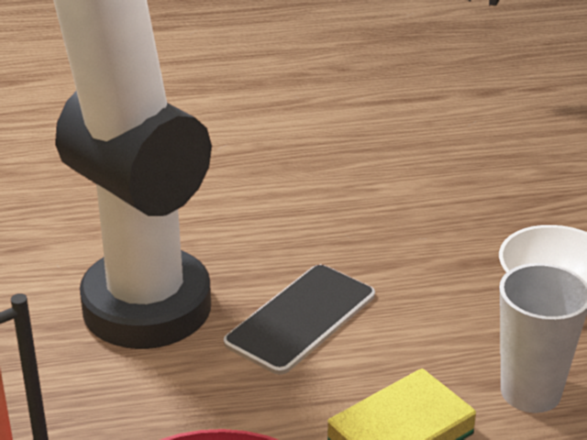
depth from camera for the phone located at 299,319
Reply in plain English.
Measured from the camera, the phone located at 299,319 is 116.8 cm away.
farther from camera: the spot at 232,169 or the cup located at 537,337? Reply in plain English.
Out of the spot at 232,169 and the cup located at 537,337, the one further from the camera is the spot at 232,169.
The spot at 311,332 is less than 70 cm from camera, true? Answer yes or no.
no
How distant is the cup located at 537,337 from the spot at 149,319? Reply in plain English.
The 3D distance between the spot at 149,319 and the cup located at 537,337 comes to 33.9 cm.
